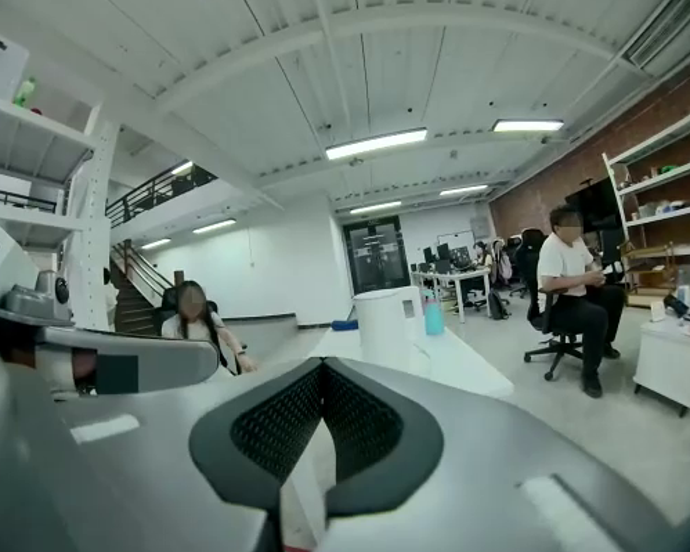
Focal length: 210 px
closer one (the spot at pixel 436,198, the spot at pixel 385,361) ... the spot at pixel 385,361
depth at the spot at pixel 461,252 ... 3.09m
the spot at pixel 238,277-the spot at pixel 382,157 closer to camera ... the spot at pixel 382,157
